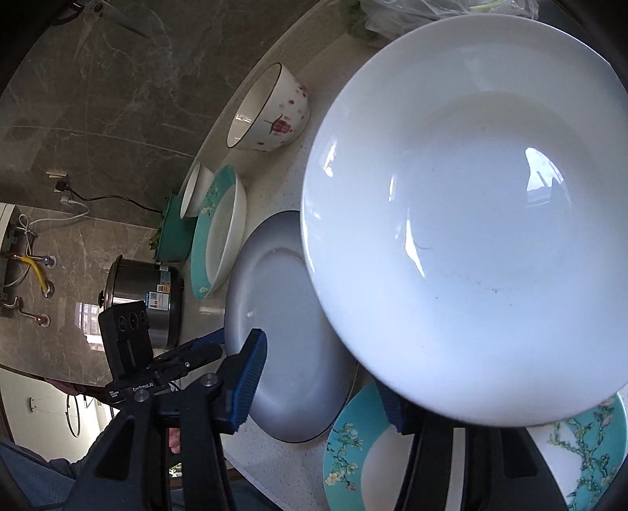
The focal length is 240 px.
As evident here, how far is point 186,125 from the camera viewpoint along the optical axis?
37.8 centimetres

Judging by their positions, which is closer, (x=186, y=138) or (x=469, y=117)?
(x=469, y=117)

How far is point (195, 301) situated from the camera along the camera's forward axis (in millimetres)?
452

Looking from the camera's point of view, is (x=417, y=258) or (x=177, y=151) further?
(x=177, y=151)

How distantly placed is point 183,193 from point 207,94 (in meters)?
0.32

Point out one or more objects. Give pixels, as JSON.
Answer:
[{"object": "steel cooker", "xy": [145, 298]}]

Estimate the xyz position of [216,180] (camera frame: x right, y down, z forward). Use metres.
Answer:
(-0.166, -0.154, 0.365)

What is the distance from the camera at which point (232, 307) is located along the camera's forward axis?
270mm

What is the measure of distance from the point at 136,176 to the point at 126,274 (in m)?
0.26

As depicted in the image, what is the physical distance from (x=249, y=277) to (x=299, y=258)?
0.275ft

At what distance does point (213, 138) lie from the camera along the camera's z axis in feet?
1.37

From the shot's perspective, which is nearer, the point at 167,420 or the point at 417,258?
the point at 167,420

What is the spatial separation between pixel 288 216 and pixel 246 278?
0.308 ft

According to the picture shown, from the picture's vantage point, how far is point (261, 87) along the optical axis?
9.43 inches

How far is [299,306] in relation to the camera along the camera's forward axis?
193 mm

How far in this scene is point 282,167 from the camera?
9.73 inches

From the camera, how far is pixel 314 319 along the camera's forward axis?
0.18 m

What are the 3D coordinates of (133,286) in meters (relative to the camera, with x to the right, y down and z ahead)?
(-0.456, 0.039, 0.484)
